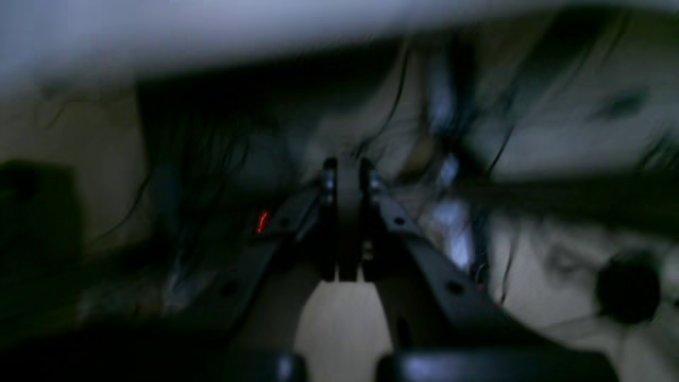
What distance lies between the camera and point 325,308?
1.770ft
